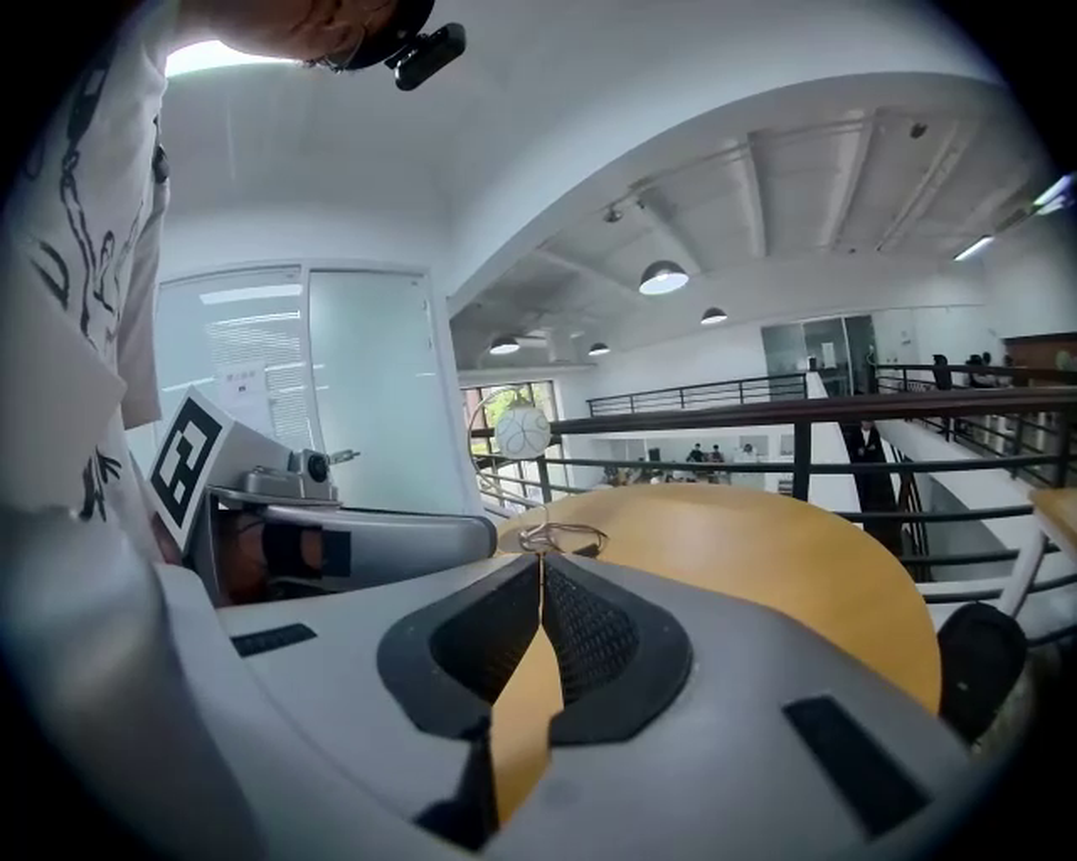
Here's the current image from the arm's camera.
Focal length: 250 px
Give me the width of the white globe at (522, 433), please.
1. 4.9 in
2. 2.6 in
1
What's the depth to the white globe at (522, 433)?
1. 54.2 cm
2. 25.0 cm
1
